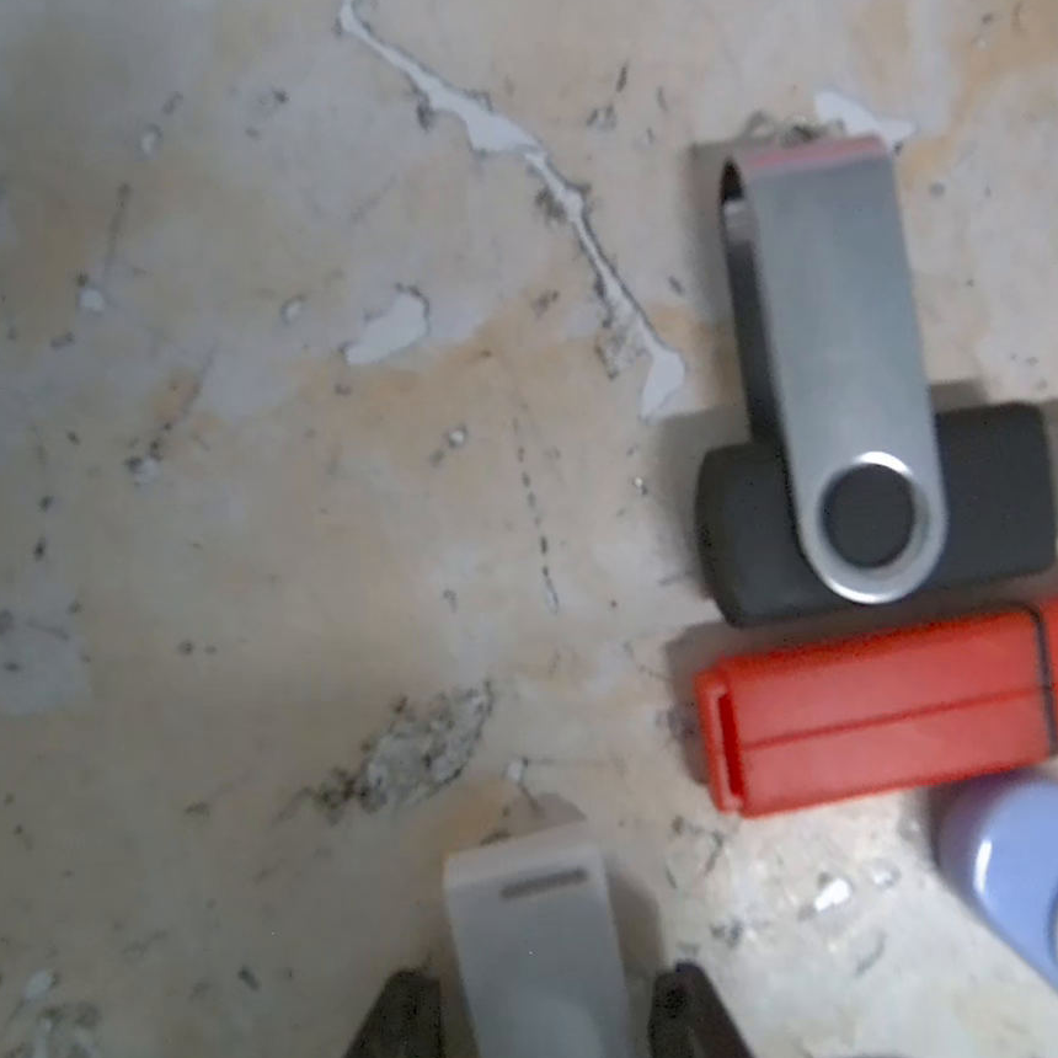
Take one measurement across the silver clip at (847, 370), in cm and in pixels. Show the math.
True size ≈ 1.9 cm
Edges: (747, 386), (922, 359)
Size in pixels = sqrt((922 - 747)^2 + (386 - 359)^2) = 177 px
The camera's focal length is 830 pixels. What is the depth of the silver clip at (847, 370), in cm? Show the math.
Distance = focal length * true size / size in pixels = 830 * 1.9 / 177 = 8.9 cm
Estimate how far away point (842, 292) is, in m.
0.089
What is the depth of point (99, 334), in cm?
9.1
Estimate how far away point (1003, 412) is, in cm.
9.4
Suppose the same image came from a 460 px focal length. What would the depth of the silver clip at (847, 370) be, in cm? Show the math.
Distance = focal length * true size / size in pixels = 460 * 1.9 / 177 = 4.9 cm
